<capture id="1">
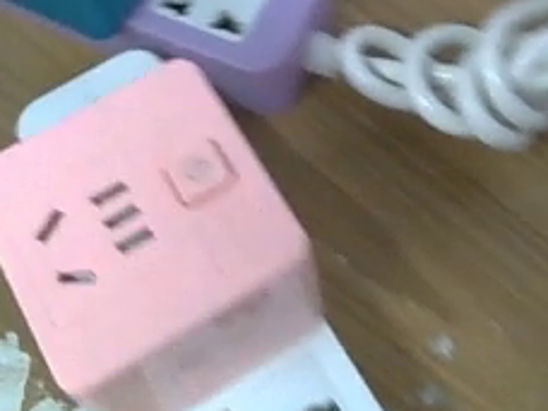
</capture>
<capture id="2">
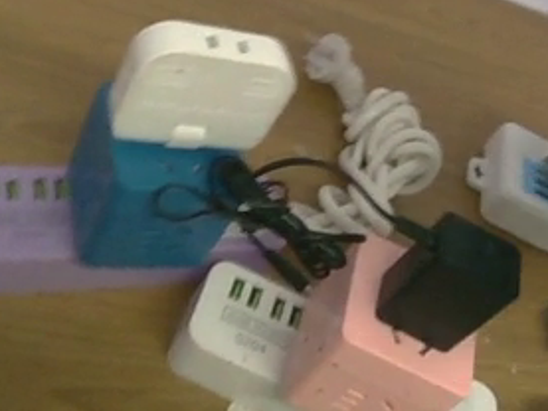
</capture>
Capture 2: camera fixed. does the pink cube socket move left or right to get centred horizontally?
left
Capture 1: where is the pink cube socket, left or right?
left
